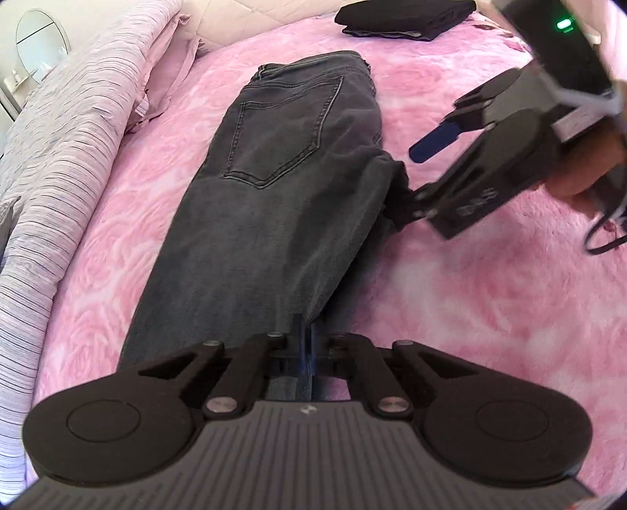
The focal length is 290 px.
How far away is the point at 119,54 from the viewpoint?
361mm

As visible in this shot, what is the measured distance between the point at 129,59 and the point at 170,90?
137 millimetres

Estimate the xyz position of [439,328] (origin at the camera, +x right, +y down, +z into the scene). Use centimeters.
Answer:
(7.9, 4.5, 16.8)

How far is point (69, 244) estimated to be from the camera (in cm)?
31.8

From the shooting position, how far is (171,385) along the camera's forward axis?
0.209 feet

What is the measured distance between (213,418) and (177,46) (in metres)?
0.797

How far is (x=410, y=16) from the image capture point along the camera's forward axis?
41.1 centimetres

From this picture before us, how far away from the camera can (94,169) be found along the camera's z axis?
13.54 inches

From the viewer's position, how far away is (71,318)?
0.299 meters

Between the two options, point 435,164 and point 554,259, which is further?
point 435,164

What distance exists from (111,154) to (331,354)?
47.9 centimetres

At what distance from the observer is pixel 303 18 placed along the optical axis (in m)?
0.662

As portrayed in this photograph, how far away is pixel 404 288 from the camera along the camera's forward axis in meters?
0.188

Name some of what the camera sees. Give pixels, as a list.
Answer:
- dark grey denim jeans (274, 195)

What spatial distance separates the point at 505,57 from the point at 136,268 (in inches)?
25.48

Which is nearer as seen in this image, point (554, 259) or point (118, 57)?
point (554, 259)

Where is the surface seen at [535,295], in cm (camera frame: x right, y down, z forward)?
(15.0, 2.6, 15.3)

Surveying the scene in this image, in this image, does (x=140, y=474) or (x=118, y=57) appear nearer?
(x=140, y=474)
